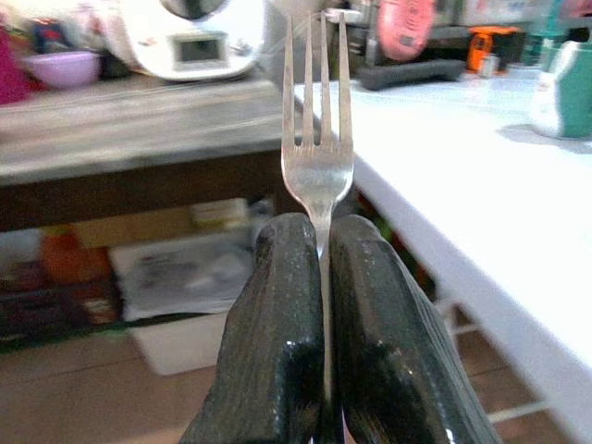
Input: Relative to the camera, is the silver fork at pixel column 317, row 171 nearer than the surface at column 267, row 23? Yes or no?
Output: yes
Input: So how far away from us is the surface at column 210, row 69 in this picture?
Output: roughly 790 millimeters
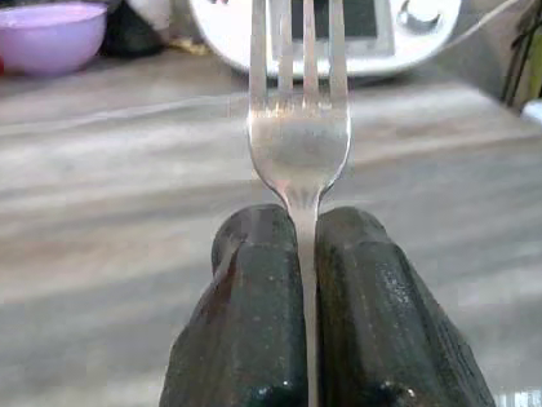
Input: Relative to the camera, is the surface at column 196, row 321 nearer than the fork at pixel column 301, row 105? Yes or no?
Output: yes
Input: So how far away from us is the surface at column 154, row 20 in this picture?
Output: roughly 700 millimeters
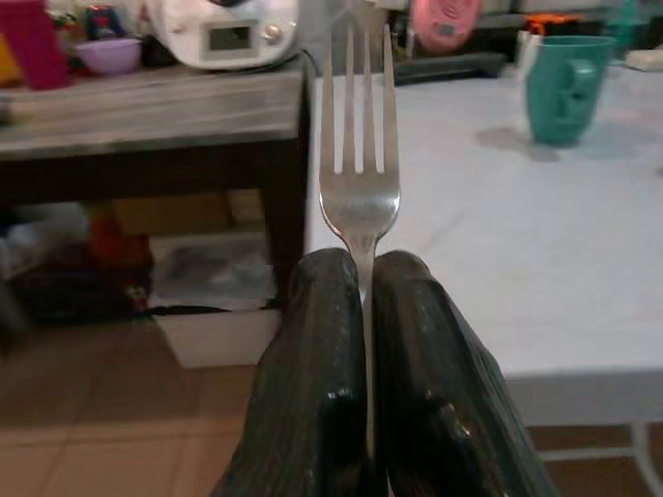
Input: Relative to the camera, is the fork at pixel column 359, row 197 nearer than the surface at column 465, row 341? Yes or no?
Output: no
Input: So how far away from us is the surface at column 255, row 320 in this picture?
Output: roughly 1011 millimeters
